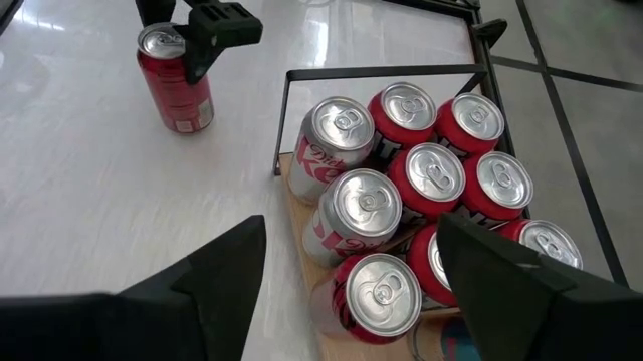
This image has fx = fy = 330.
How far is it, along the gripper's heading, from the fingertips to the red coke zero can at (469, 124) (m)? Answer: 0.21
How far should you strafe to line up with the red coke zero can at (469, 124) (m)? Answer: right: 0.13
